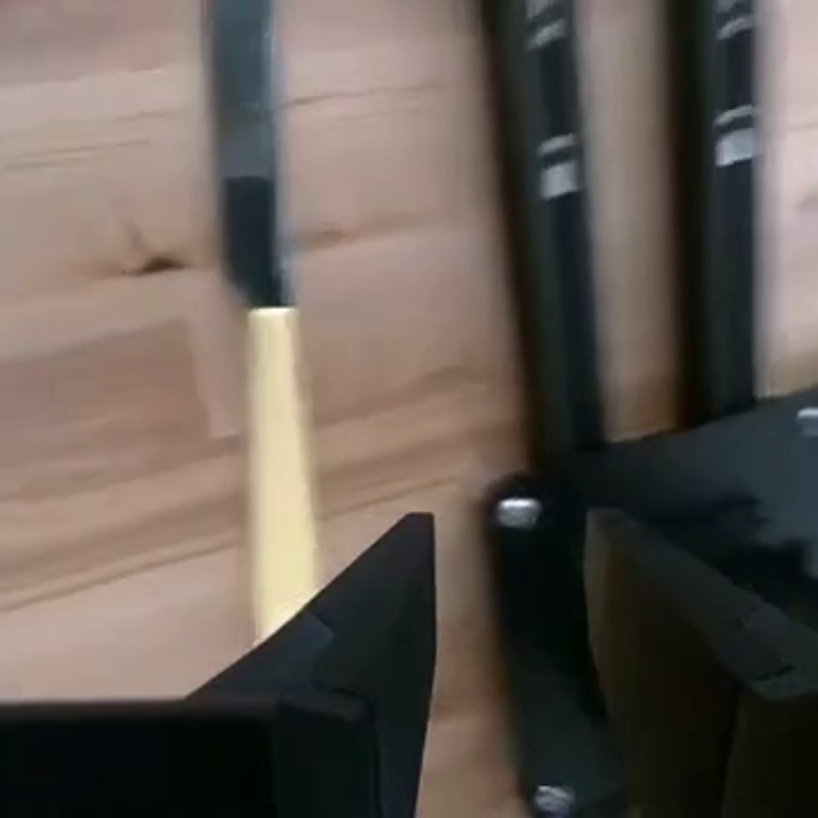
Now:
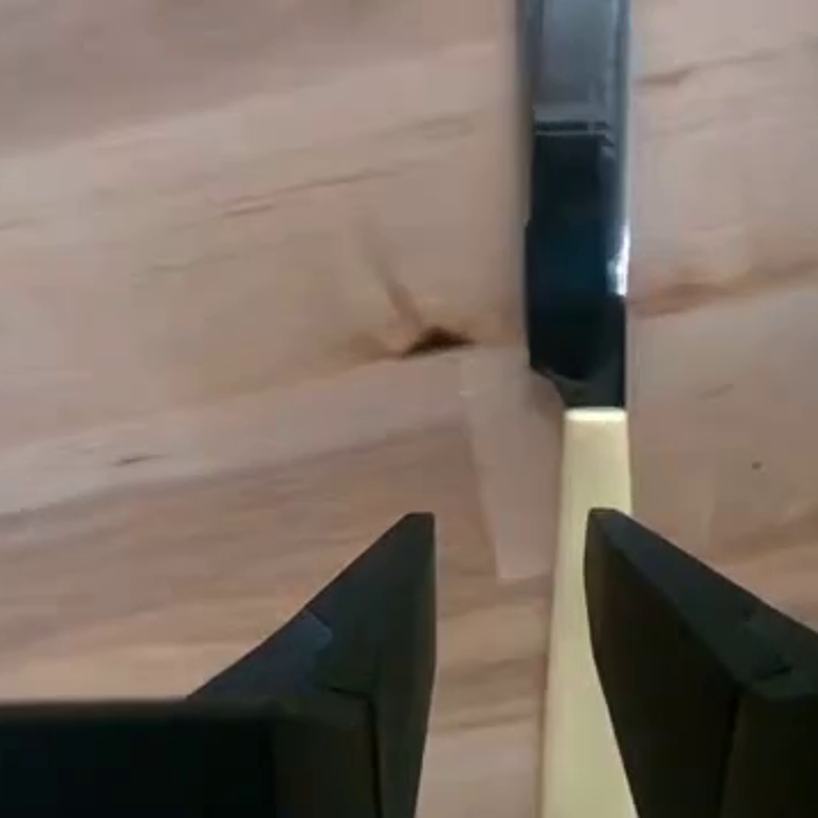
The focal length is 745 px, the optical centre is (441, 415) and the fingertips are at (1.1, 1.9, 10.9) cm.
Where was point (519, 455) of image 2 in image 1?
[218, 344]
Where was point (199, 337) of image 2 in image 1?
out of view
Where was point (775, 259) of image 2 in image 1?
[377, 216]
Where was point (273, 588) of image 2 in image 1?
[33, 457]
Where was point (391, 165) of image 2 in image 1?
[123, 141]
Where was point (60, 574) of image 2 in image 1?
out of view
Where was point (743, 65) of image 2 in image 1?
[351, 98]
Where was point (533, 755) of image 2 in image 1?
[240, 573]
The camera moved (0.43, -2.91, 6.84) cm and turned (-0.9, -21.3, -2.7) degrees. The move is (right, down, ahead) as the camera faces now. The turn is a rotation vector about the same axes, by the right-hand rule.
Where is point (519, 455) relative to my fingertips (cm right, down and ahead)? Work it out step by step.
Match in image 1: (218, 344)
Lens distortion: small
Corrected for the turn = (218, 344) rotated by (0.9, 21.3, 2.7) degrees = (505, 331)
Disparity in y = 331 - 455 = -124 px
Pixels from centre = 331 - 415 = -84 px
Depth = (focal length * move down - pixels from centre * move ahead) / disparity = (745 * (-2.91) - (-84) * 6.84) / (-124) = (-2167.95 - (-574.56)) / (-124) = -1593.39 / (-124) = 12.8 cm
Right of the camera = (x - centre x) * depth / focal length = (519 - 441) * 12.8 / 745 = 1.3 cm
Down from the camera = (y - centre y) * depth / focal length = (455 - 415) * 12.8 / 745 = 0.7 cm
Offset = (right, down, depth) - fingertips = (1.3, 0.7, 12.8) - (1.1, 1.9, 10.9) = (0.2, -1.2, 1.9) cm
Is that point where the fingertips would close? no
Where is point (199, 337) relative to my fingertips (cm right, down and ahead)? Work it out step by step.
Match in image 1: out of view, so can't triangulate
Depth: about 12.7 cm
Right of the camera = (x - centre x) * depth / focal length = (199 - 441) * 12.7 / 745 = -4.1 cm
Down from the camera = (y - centre y) * depth / focal length = (337 - 415) * 12.7 / 745 = -1.3 cm
Offset = (right, down, depth) - fingertips = (-4.1, -1.3, 12.7) - (1.1, 1.9, 10.9) = (-5.2, -3.2, 1.8) cm
Is that point where the fingertips would close? no
